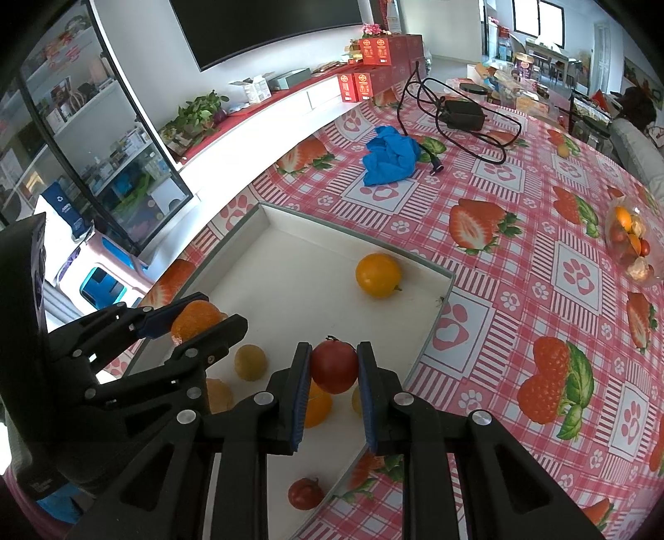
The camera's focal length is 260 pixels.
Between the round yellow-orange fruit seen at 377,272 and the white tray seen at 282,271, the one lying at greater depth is the white tray.
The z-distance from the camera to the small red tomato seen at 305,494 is 5in.
